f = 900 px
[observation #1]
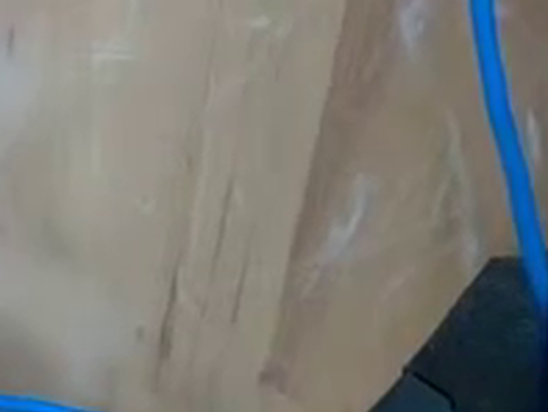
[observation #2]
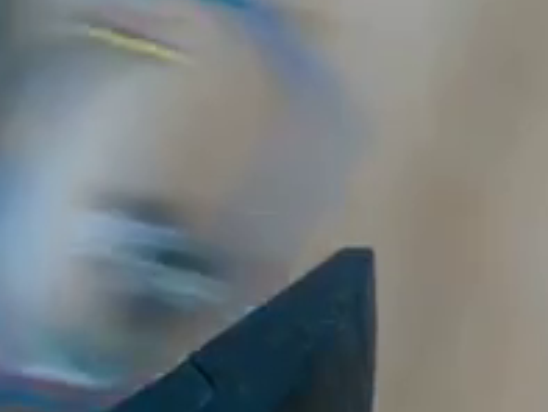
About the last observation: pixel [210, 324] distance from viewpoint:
37.7 centimeters.
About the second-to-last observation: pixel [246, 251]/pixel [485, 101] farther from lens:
Pixel [246, 251].
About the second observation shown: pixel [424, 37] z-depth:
33.7 centimeters.
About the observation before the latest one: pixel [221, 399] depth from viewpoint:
15.1 centimeters.
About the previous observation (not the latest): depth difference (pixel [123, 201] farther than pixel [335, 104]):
3.1 centimeters.
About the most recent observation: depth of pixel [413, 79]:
33.7 centimeters.
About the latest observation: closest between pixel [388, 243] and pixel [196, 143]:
Pixel [388, 243].
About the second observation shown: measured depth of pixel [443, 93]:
32.9 centimeters.
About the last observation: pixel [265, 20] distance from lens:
38.1 centimeters.
